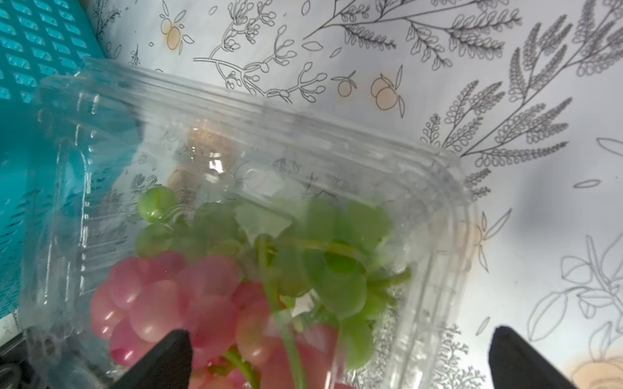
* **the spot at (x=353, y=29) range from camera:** 14 centimetres.
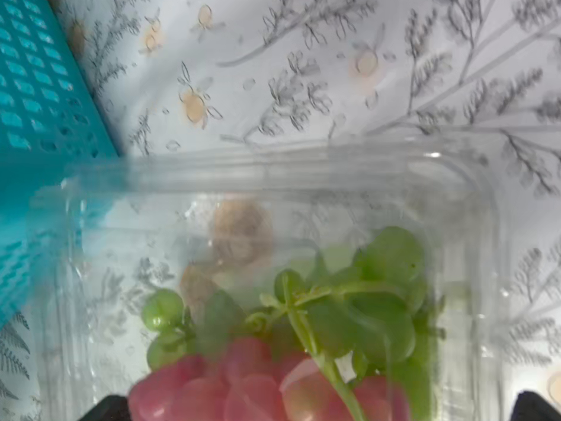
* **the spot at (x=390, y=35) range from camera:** 15 centimetres.
